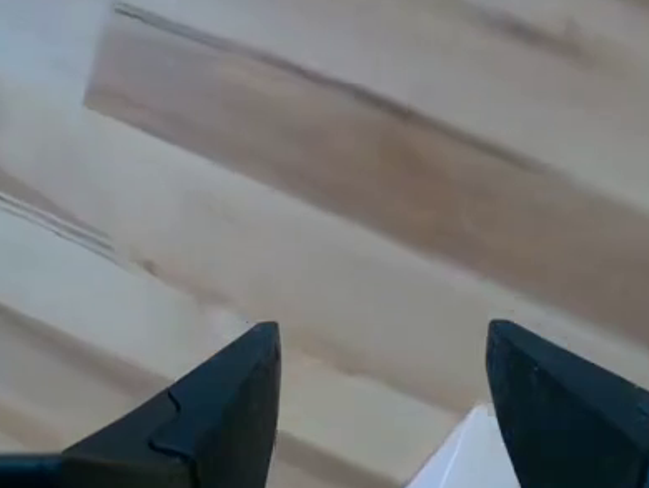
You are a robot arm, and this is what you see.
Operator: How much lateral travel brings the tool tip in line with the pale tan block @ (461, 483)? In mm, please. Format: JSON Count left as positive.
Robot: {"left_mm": -37}
